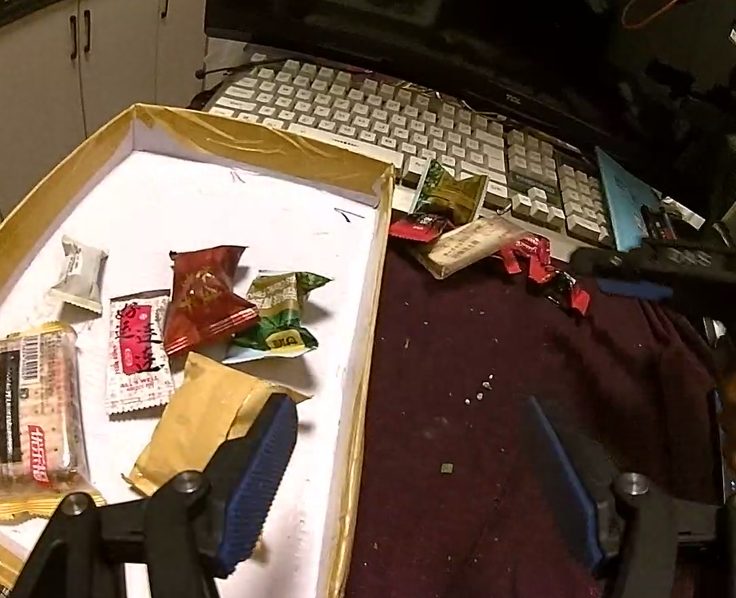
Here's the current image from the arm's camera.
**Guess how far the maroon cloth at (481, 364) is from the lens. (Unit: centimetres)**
24.9 cm.

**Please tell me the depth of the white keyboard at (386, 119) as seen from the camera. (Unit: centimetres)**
36.2 cm.

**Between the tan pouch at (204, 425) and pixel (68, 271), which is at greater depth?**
Pixel (68, 271).

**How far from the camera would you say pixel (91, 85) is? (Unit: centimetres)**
87.2 cm.

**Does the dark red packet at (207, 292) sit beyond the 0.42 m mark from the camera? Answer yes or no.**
No.

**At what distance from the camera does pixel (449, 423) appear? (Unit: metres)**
0.218 m.

